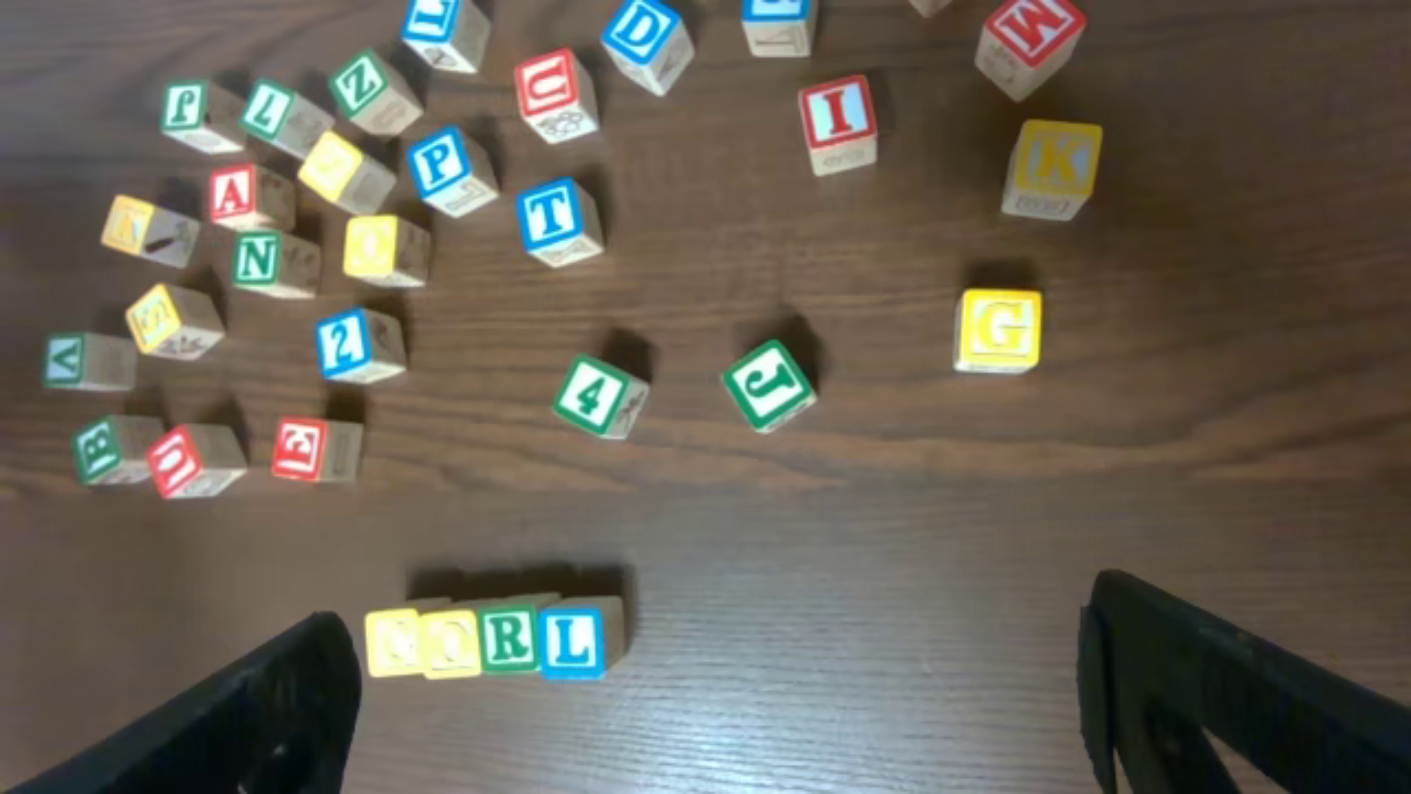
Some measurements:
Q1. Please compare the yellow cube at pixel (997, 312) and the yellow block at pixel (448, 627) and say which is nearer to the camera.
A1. the yellow cube

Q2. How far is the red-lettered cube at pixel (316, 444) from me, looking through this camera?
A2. 14.2 inches

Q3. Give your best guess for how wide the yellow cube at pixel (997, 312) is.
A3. 1.2 inches

